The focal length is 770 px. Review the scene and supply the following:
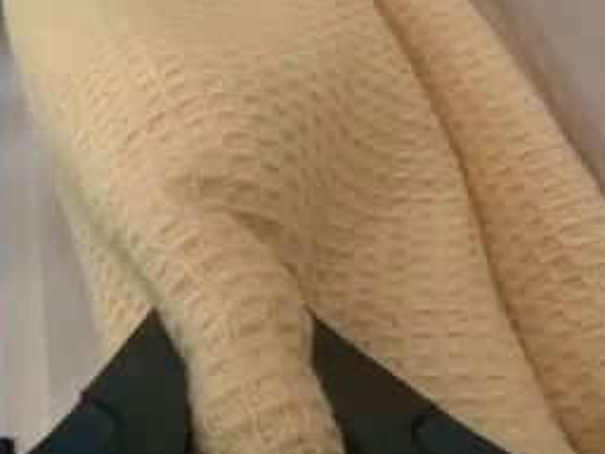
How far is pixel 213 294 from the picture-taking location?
0.283 ft

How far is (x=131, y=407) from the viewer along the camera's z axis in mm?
71

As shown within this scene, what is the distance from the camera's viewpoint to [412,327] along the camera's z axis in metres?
0.109

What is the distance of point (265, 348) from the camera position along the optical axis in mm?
82

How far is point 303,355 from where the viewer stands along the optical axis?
0.282 feet

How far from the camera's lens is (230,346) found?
0.266ft

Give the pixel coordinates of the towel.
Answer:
(284, 126)

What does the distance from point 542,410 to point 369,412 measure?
0.138ft

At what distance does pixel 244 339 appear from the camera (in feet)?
0.269

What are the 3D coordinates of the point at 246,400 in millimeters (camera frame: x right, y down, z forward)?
(-6, 17, 76)

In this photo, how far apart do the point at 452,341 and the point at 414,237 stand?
1.6 cm

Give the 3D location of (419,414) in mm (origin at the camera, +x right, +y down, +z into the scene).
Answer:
(11, 18, 75)

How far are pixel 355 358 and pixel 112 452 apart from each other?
0.034m

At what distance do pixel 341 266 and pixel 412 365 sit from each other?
0.016 metres

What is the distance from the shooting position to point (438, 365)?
10.7 centimetres
